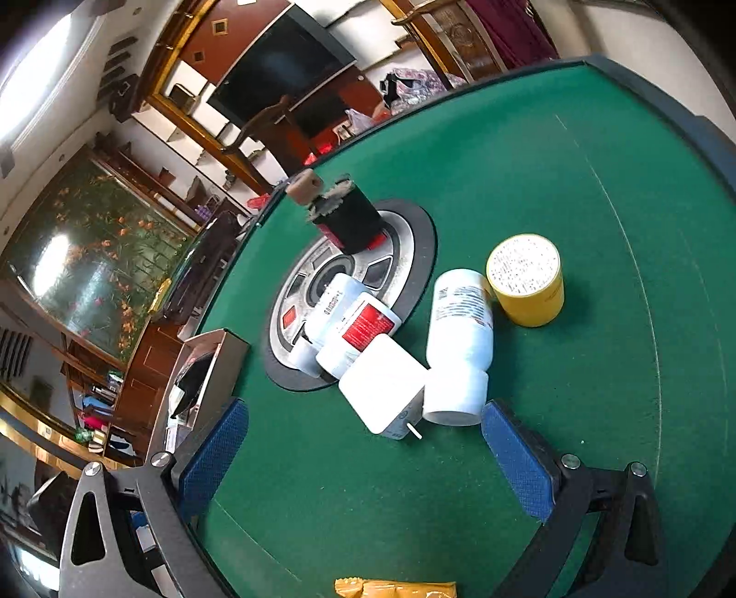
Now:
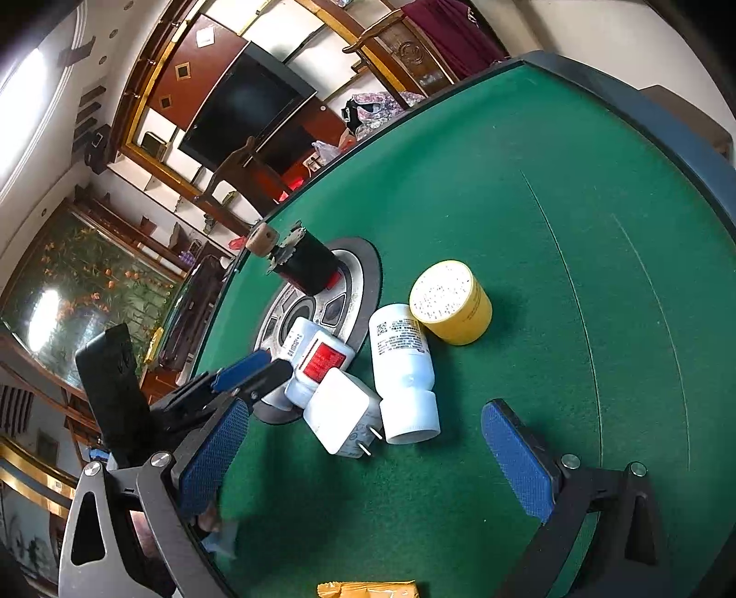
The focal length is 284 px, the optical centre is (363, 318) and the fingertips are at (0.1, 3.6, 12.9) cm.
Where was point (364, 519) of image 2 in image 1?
[401, 509]
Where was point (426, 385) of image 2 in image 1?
[483, 364]
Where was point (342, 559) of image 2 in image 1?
[369, 553]
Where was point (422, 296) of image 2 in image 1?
[502, 267]
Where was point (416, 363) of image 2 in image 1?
[479, 337]
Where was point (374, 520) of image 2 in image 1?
[413, 511]
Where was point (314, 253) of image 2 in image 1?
[360, 210]
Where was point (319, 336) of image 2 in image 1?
[366, 297]
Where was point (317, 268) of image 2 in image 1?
[360, 225]
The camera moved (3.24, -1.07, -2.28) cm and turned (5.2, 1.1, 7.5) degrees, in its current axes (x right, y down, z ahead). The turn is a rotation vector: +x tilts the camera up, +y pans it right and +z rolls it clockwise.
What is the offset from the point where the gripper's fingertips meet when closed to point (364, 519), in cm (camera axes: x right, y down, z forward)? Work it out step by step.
Same point in image 1: (401, 509)
Lens distortion: too large to triangulate
Depth by eye ≈ 14.6 cm
Right of the camera ≈ 0.1 cm
Down from the camera ≈ 12.6 cm
Offset = (right, down, depth) - fingertips = (0.1, 12.6, 14.6) - (0.1, 3.6, 12.9) = (0.0, 9.0, 1.7) cm
Between the fingers? no
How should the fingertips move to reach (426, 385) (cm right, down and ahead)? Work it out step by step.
Same point in image 1: (483, 364)
Lens distortion: too large to triangulate
Depth by eye ≈ 14.8 cm
Right of the camera ≈ 3.4 cm
Down from the camera ≈ 3.6 cm
Offset = (right, down, depth) - fingertips = (3.4, 3.6, 14.8) - (0.1, 3.6, 12.9) = (3.3, 0.0, 1.9) cm
Between the fingers? no
